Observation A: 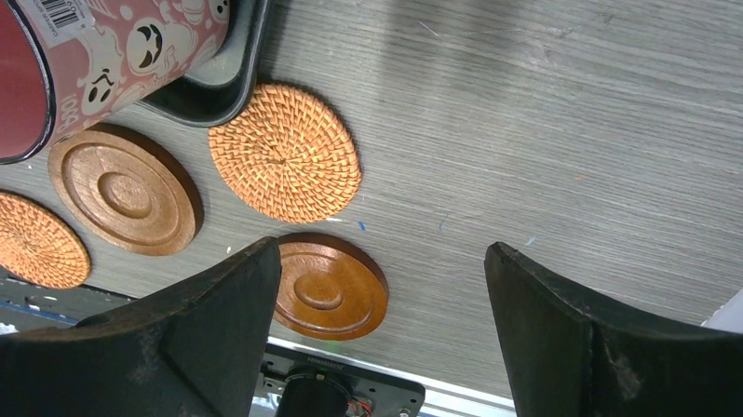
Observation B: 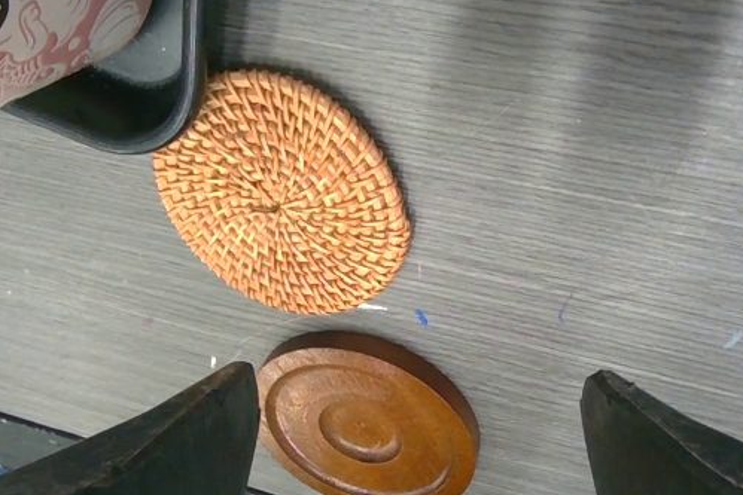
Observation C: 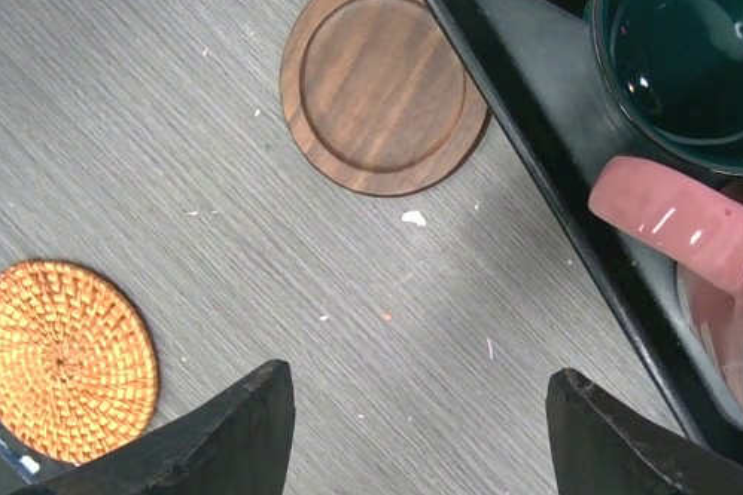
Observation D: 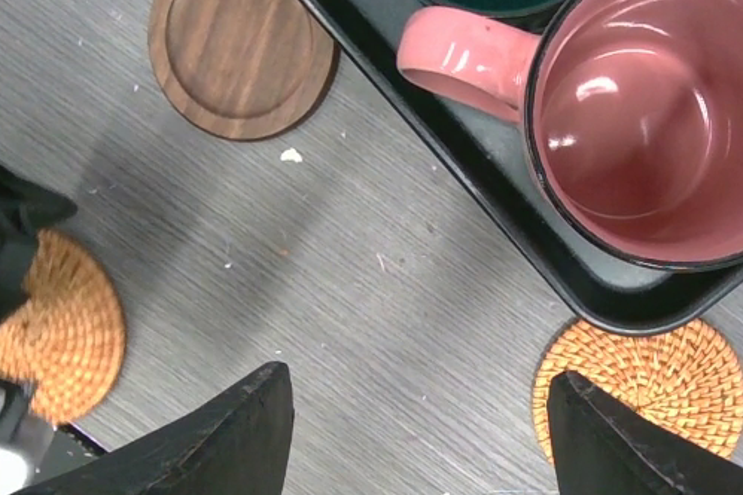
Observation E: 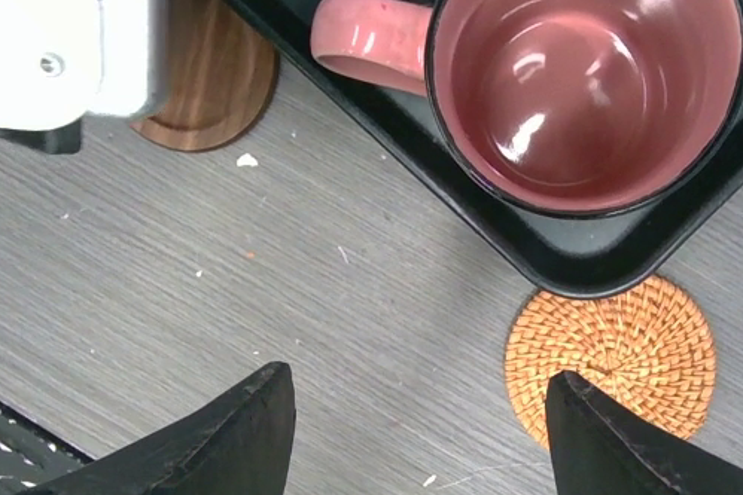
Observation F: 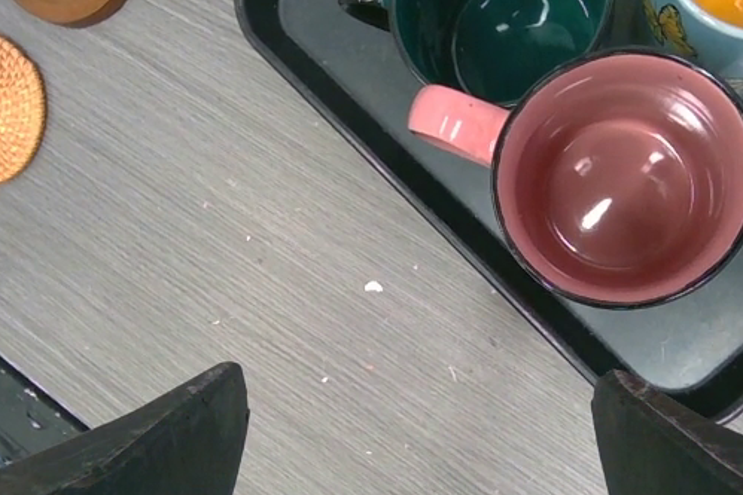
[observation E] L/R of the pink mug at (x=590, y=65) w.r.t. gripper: right
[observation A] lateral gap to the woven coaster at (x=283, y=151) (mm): left by 63
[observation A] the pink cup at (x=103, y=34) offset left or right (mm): left by 91
